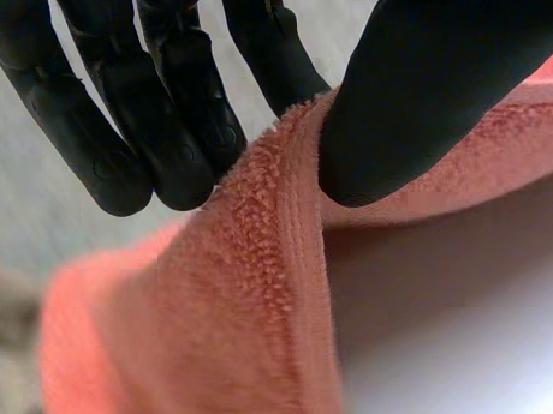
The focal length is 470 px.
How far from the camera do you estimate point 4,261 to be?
0.512 meters

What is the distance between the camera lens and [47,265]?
53.8cm

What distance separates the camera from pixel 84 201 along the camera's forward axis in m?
0.551

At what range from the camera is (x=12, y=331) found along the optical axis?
233 millimetres

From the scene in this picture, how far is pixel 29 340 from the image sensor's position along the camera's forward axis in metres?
0.234

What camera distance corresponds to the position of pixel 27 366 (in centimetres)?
22.1

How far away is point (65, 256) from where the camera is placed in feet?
1.796
